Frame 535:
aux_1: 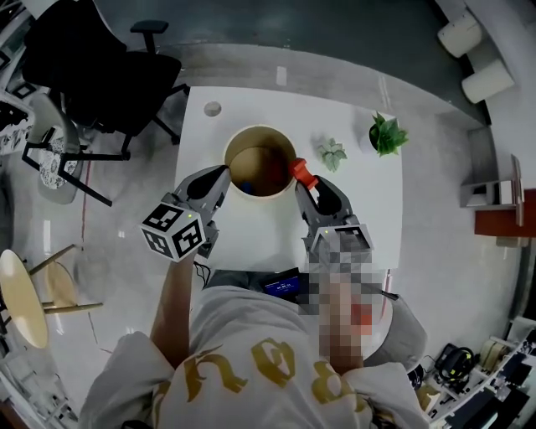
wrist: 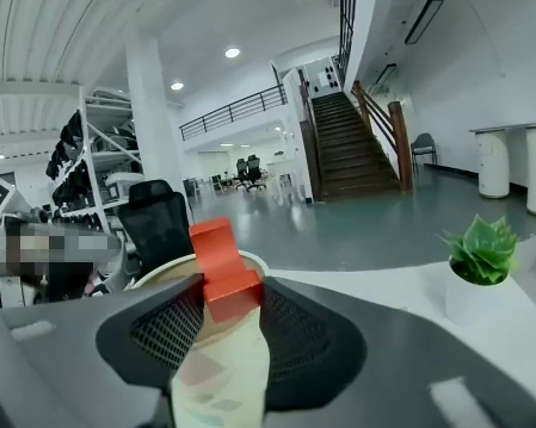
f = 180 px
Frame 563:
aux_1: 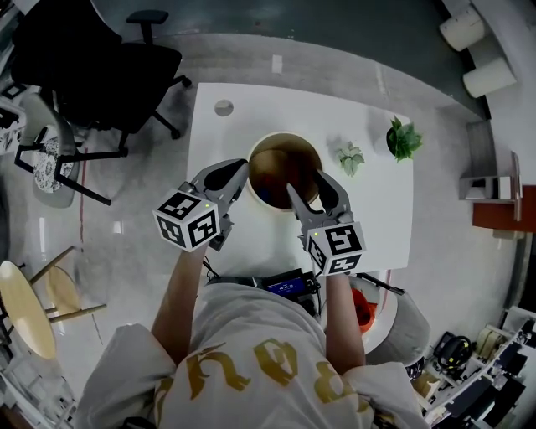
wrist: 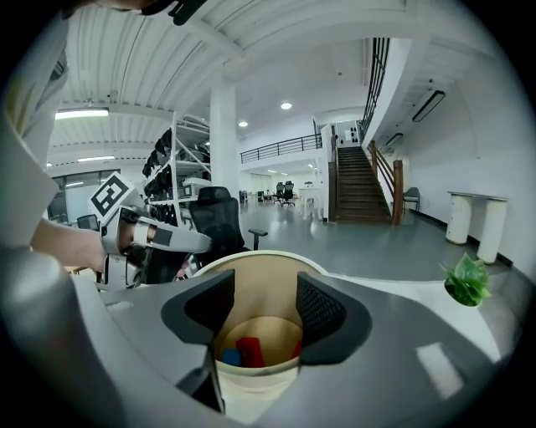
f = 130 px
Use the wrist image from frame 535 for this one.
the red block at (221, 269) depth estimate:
0.4 feet
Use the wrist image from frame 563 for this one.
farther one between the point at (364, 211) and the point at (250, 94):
the point at (250, 94)
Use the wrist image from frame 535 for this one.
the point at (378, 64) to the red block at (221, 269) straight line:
14.6 feet
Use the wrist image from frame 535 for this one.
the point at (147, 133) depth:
3.8 feet
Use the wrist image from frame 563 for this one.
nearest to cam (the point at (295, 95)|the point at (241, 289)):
the point at (241, 289)
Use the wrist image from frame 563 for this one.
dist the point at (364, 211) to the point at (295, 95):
15.5 feet
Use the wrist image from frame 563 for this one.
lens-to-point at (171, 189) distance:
3.9 feet
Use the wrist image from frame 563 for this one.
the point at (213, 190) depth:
4.1 feet
